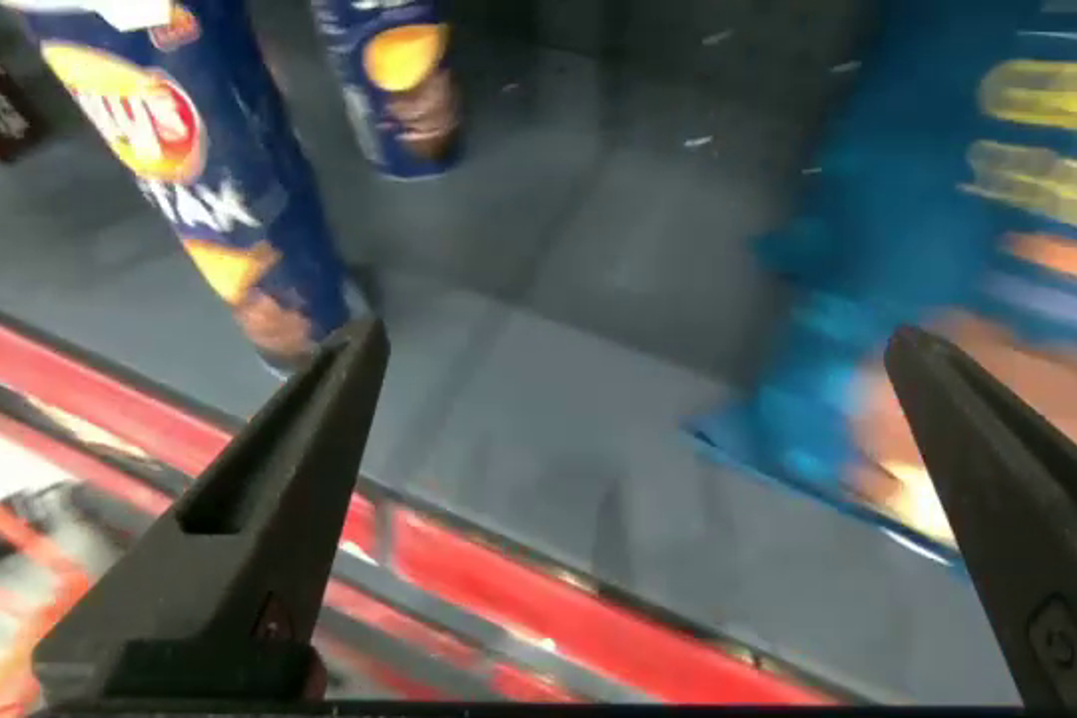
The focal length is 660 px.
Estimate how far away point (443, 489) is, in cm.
31.1
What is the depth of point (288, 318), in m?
0.296
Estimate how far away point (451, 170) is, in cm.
43.1
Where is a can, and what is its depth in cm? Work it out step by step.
Location: (387, 36)
Edges: (343, 92), (452, 79)
Size in pixels = √((452 - 343)² + (92 - 79)²) = 110 px
True size ≈ 6.2 cm
Distance from the camera = focal length × true size / size in pixels = 660 × 6.2 / 110 = 37.2 cm
